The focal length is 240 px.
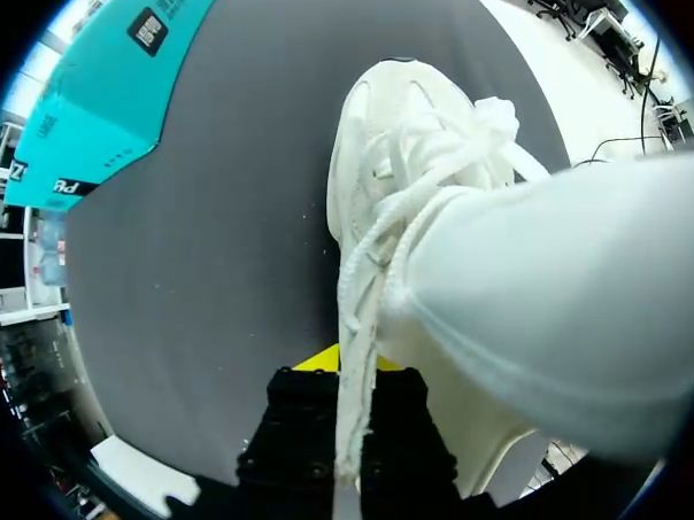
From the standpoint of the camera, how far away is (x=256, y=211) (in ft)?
0.532

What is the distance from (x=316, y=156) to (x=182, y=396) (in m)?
0.254

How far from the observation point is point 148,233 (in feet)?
0.552

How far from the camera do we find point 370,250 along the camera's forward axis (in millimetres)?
106

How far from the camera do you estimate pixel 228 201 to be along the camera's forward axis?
16.3cm

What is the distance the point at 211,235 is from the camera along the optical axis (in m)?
0.164

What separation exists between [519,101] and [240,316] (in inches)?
12.41

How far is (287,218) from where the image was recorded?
6.34 inches

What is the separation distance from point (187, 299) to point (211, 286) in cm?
3.0

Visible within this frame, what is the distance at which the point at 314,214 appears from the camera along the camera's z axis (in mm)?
160

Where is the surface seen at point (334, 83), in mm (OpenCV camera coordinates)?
(-10, -143, 158)

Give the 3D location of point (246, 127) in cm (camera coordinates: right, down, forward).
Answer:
(-8.1, -10.6, 16.2)

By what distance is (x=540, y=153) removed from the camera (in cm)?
15.0

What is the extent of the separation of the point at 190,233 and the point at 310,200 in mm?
104
